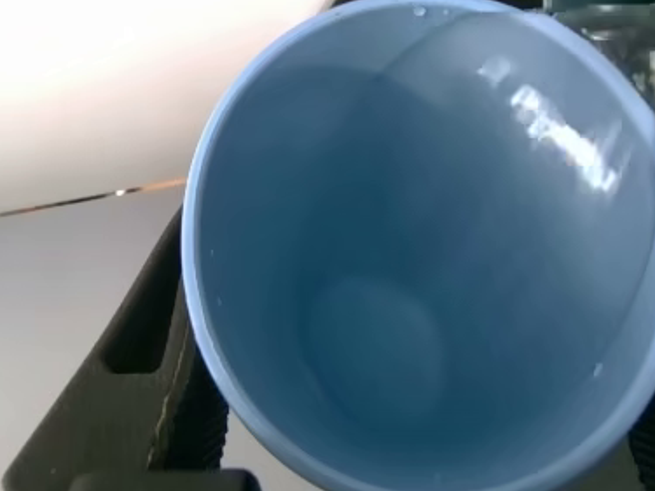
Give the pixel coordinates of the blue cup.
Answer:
(434, 247)

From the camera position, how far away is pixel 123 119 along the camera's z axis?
1.133ft

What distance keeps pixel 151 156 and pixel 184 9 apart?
0.13m

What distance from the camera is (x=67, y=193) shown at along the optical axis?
388 millimetres

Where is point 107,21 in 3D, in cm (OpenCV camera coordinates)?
(-10.5, -10.7, 27.2)

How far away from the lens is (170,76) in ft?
1.08

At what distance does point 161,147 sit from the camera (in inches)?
15.42

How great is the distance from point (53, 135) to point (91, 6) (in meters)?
0.10

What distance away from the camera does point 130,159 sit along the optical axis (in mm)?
387

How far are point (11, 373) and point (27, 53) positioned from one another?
0.603 feet

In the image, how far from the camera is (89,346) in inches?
14.41

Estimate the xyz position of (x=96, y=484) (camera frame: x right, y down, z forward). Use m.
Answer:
(-0.026, 0.027, 0.066)

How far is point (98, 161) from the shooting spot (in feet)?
1.23

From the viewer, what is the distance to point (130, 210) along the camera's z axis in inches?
16.51
